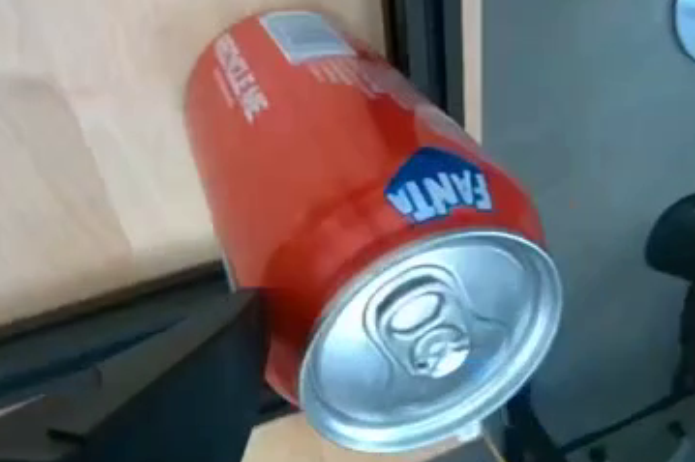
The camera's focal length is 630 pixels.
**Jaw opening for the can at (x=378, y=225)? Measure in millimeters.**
Around 62 mm, I'd say.

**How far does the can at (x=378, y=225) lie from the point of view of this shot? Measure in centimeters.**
It's roughly 11 cm from the lens.

